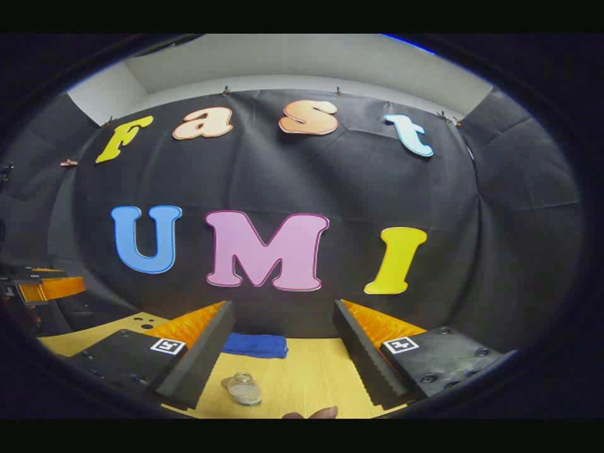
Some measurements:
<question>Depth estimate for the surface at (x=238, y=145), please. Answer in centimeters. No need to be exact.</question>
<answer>Approximately 55cm.</answer>
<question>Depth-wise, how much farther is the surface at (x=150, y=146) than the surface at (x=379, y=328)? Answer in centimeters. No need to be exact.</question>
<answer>Close to 38cm.</answer>
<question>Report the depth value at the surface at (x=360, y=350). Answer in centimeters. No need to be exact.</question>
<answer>The camera is 8cm from the surface at (x=360, y=350).</answer>
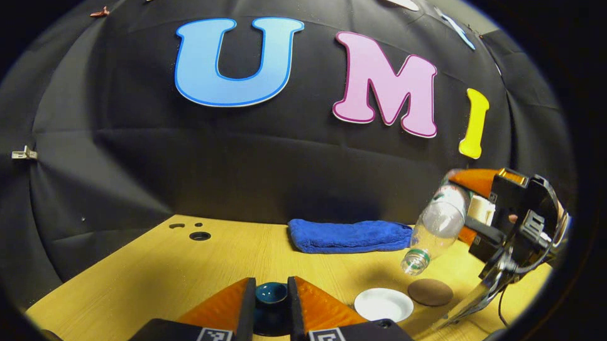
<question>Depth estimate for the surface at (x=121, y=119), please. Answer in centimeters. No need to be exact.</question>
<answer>Approximately 37cm.</answer>
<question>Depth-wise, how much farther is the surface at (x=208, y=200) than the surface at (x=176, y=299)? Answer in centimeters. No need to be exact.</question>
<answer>Close to 34cm.</answer>
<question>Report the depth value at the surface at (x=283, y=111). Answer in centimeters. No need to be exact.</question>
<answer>The camera is 46cm from the surface at (x=283, y=111).</answer>
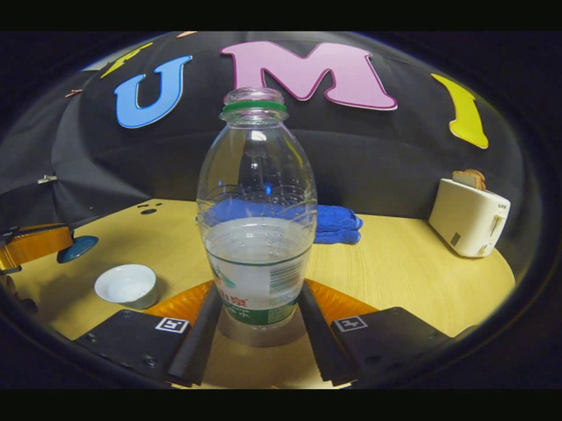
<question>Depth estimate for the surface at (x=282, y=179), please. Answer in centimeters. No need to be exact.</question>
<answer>Approximately 8cm.</answer>
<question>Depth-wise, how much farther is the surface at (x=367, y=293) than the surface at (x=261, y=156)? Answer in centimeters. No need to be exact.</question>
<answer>Close to 11cm.</answer>
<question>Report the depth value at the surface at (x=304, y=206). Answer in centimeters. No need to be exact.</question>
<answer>The camera is 9cm from the surface at (x=304, y=206).</answer>
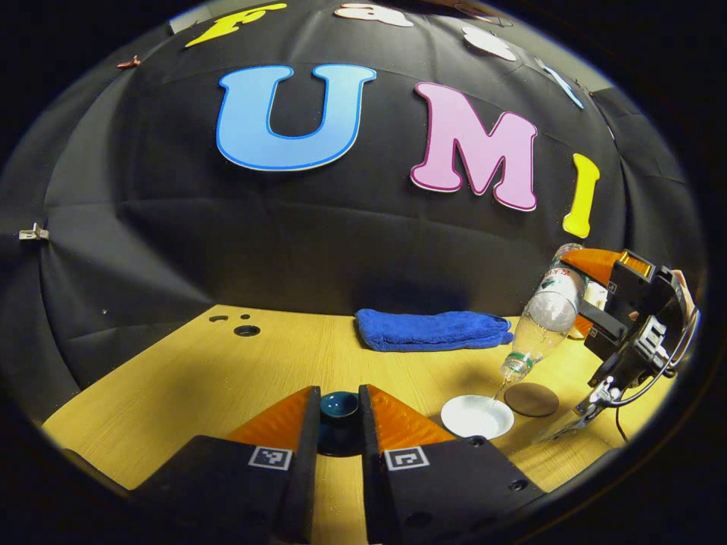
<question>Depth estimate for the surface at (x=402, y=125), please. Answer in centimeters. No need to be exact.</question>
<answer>Approximately 40cm.</answer>
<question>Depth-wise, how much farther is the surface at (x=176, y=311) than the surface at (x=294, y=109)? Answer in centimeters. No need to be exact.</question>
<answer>Close to 16cm.</answer>
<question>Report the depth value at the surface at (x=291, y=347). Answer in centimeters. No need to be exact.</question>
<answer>The camera is 41cm from the surface at (x=291, y=347).</answer>
